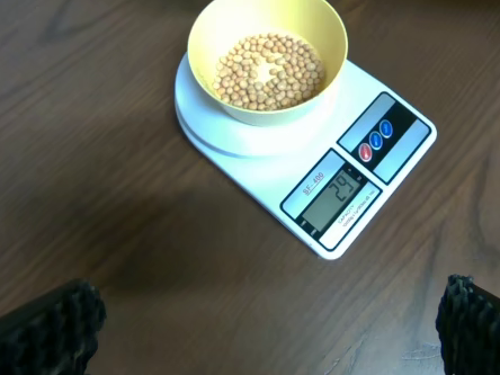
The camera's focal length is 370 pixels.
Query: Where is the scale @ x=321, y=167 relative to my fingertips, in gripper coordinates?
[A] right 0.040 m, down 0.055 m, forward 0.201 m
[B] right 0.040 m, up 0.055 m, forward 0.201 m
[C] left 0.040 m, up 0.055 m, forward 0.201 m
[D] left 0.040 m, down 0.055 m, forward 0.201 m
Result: [A] right 0.040 m, down 0.055 m, forward 0.201 m
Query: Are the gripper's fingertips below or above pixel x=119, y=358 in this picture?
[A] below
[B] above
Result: [B] above
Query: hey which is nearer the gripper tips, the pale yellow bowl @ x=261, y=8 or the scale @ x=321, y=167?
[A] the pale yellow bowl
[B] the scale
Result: [B] the scale
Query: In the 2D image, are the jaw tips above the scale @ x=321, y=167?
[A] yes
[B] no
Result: [B] no
